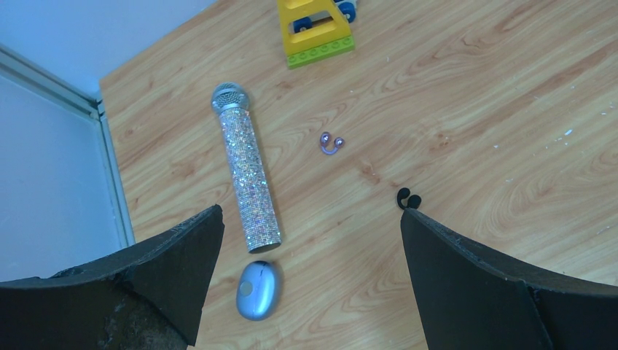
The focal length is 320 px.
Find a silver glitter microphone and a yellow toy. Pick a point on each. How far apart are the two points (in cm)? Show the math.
Silver glitter microphone: at (230, 98), depth ≈ 41.0 cm
Yellow toy: at (318, 43), depth ≈ 43.5 cm
Offset across the image ≈ 14.1 cm
Depth offset = 43.5 − 41.0 = 2.5 cm
Total distance = √(offset across the image² + depth offset²) = √(14.1² + 2.5²) = 14.3 cm
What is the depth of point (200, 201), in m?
0.426
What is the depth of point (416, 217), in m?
0.131
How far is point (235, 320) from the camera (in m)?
0.361
